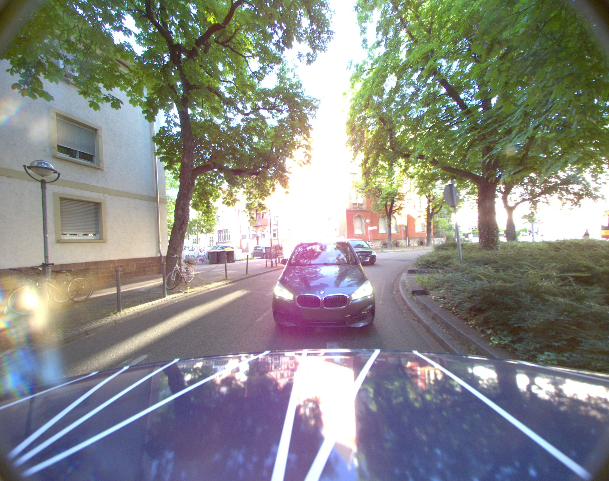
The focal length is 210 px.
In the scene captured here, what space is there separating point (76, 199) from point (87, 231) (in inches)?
50.0

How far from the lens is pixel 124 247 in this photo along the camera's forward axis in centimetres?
962

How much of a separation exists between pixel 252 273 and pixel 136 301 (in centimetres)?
539

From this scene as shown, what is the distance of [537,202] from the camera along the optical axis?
1480cm

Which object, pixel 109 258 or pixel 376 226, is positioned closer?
pixel 109 258

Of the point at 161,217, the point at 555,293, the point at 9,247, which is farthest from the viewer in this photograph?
the point at 161,217

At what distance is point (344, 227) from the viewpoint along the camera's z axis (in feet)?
88.1

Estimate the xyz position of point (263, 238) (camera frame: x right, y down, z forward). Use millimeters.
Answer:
(-8386, -794, 42900)

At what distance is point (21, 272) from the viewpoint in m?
6.75

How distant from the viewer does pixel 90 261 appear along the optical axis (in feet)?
27.7

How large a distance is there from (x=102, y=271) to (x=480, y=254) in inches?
645

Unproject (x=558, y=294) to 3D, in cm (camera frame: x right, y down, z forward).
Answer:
(335, 69, 284)

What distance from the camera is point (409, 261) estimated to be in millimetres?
14112

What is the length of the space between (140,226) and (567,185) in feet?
79.3

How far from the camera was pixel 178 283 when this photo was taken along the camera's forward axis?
25.9ft

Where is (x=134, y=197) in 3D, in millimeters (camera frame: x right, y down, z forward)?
(-8051, -2137, 10083)

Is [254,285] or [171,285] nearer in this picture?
[171,285]

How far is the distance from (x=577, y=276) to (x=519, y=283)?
28.1 inches

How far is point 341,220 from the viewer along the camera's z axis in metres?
27.1

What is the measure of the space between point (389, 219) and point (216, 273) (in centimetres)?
2105

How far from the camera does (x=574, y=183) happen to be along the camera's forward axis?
40.1 ft

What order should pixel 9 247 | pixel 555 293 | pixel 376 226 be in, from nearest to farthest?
pixel 555 293 → pixel 9 247 → pixel 376 226

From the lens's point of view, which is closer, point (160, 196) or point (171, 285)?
point (171, 285)
